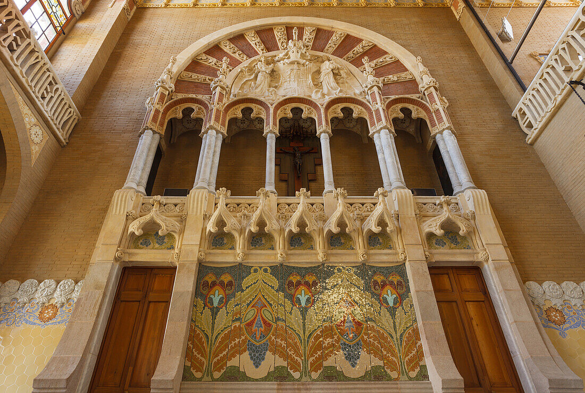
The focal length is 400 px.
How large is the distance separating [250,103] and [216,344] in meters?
5.74

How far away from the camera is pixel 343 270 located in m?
6.78

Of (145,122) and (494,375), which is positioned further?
(145,122)

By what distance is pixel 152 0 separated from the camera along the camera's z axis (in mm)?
12820

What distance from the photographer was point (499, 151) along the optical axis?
29.0 ft

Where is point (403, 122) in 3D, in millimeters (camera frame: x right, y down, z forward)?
(2995, -1987, 10633)

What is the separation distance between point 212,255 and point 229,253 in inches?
11.1

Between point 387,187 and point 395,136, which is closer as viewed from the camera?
point 387,187

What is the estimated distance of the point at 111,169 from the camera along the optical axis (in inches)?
326

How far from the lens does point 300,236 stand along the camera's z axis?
23.5ft

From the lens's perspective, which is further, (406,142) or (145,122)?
(406,142)

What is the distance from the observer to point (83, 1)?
11.8 metres

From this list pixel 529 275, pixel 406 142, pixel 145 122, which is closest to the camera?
pixel 529 275

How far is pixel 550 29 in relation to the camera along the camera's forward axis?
11883 mm

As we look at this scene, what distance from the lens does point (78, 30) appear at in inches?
430

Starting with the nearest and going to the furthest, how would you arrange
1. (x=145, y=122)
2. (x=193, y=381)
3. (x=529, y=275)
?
(x=193, y=381) → (x=529, y=275) → (x=145, y=122)

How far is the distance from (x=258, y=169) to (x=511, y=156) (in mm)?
5827

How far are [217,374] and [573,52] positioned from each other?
8.97 m

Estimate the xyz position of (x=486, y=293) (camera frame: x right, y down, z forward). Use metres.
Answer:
(3.30, 1.65, 6.72)

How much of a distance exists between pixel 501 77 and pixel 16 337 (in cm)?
1168

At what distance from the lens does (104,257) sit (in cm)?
655

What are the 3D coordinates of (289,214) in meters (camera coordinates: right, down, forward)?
(-0.06, 0.34, 7.35)

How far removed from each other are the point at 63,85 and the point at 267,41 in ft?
17.6
